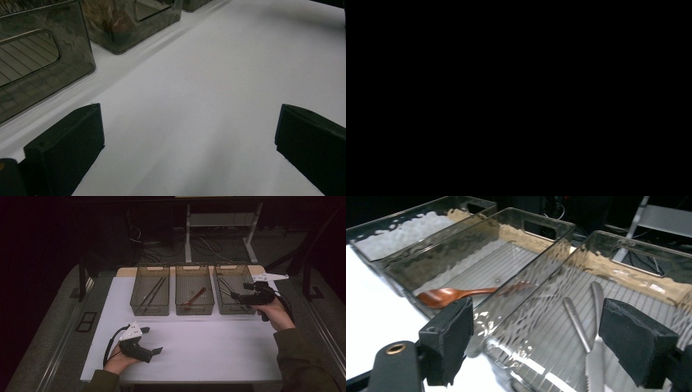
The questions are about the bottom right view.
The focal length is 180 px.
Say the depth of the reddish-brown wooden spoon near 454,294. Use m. ~0.285 metres.
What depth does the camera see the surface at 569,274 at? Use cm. ~27.4 centimetres.
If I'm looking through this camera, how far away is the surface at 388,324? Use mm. ~268 millimetres.
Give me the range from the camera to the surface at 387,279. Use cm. ~27.9 centimetres.
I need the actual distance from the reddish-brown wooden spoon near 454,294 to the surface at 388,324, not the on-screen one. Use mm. ~108 millimetres.
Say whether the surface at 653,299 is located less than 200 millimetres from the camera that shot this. No.
